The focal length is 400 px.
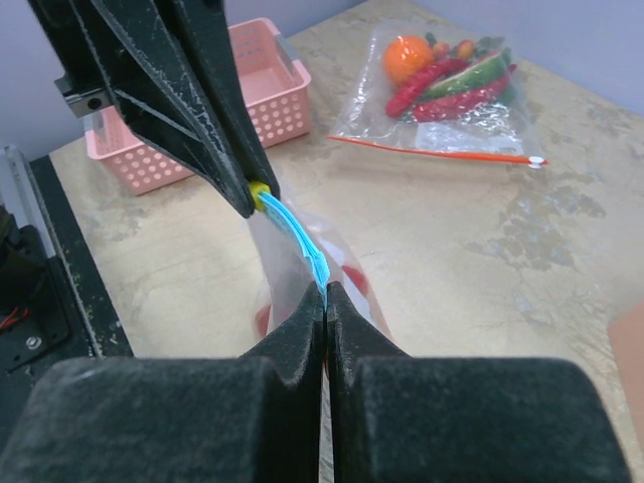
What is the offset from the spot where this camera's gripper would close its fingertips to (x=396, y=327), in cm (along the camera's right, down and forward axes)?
(7.2, 6.7, 25.8)

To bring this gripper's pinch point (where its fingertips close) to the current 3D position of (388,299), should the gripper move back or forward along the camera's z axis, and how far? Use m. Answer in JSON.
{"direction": "forward", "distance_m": 0.276}

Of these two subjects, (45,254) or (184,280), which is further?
(45,254)

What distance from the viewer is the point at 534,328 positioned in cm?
39.2

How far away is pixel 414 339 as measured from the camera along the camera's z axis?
398 millimetres

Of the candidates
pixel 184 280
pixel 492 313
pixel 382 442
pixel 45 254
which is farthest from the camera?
pixel 45 254

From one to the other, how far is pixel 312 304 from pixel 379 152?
463mm

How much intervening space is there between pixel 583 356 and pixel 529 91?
0.406 meters

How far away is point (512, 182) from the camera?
49.5 centimetres

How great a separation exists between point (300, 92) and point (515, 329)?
1.257ft

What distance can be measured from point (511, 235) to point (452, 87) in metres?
0.228

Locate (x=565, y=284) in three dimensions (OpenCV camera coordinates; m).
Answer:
(0.250, 0.040, 0.414)

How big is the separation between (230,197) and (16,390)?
404 mm

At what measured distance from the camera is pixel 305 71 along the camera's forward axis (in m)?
0.525

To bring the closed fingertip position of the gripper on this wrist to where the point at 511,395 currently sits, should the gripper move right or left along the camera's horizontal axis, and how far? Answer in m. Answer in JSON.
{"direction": "right", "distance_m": 0.016}

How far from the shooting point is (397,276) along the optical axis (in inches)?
17.31

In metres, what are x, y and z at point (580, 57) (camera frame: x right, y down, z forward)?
(0.366, -0.275, 0.568)

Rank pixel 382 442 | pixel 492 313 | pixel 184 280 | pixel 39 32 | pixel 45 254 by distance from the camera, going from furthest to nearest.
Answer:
pixel 39 32, pixel 45 254, pixel 184 280, pixel 492 313, pixel 382 442

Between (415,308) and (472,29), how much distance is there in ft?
1.812

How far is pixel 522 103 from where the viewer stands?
572 millimetres

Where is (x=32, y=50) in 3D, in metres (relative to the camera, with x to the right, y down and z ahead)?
(-0.427, -0.282, 0.563)

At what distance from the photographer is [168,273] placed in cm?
47.4

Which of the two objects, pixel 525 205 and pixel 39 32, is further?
pixel 39 32

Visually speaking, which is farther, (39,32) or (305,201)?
(39,32)

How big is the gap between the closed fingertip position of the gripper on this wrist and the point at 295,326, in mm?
52

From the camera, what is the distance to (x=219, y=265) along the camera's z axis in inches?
18.59

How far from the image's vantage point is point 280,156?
562mm
